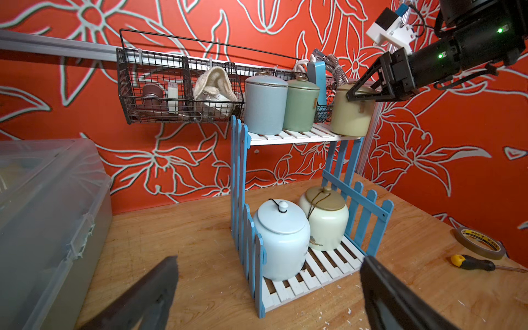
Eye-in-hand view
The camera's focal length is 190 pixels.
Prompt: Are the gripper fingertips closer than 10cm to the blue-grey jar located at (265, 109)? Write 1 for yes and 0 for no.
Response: 0

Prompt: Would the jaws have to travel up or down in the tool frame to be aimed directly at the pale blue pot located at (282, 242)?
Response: down

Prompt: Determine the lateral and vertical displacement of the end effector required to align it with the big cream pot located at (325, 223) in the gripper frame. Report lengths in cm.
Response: right: 13.3cm, then down: 22.3cm

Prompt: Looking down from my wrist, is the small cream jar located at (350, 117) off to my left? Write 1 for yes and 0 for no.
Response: 0

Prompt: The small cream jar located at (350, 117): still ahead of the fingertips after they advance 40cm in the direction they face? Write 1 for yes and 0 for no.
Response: 0

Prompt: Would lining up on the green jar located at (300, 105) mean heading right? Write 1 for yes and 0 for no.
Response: 1

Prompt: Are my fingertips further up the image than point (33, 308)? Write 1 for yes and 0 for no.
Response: 1

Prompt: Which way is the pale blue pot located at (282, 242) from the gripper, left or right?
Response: right

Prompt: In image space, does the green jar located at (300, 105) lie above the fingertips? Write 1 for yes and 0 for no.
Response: 1

